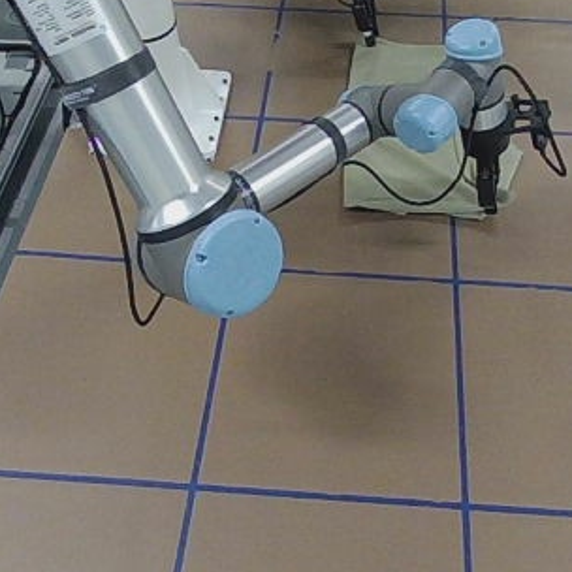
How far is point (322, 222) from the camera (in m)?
1.31
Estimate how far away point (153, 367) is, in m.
1.13
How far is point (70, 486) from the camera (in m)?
1.02
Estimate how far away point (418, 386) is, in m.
1.12
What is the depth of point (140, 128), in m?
0.66
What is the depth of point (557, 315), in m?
1.19
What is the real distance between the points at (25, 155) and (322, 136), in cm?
193.6
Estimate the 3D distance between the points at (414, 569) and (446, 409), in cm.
24.9
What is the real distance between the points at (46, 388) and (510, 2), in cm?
139.7
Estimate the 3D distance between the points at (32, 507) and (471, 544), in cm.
62.8
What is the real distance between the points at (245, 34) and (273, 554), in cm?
118.9
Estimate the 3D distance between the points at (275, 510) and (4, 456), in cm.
41.9
